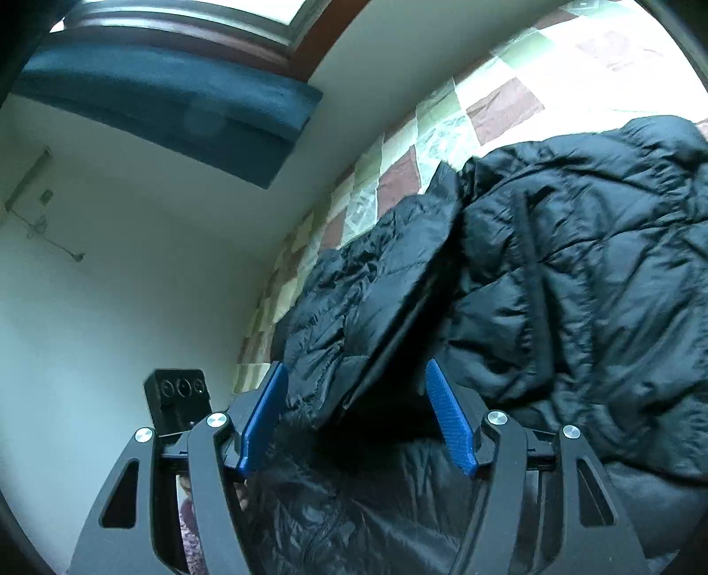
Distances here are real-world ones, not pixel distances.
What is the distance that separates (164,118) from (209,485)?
0.774m

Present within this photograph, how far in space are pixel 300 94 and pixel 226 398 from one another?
1066mm

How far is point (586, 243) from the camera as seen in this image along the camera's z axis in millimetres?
107

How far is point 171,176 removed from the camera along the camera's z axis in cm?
78.4

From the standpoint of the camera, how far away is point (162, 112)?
42.9 cm

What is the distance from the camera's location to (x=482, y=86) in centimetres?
27.8

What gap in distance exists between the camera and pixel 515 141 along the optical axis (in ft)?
0.692

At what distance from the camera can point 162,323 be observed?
0.892 m

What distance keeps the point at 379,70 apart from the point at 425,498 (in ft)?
2.209

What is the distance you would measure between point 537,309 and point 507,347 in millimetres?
27

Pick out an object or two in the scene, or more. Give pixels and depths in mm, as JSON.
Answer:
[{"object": "white wall", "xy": [133, 266], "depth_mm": 863}]

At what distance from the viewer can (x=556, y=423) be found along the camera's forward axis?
96 millimetres

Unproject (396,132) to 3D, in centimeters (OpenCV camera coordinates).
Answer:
(7.9, -32.5, 47.2)

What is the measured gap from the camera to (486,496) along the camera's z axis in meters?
0.046

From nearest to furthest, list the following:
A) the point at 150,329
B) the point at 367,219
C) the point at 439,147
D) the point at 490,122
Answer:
1. the point at 490,122
2. the point at 439,147
3. the point at 367,219
4. the point at 150,329

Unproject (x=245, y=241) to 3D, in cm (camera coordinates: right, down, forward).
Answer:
(-45.9, -21.9, 105.2)

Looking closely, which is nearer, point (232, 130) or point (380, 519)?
point (380, 519)

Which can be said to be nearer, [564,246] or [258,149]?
[564,246]
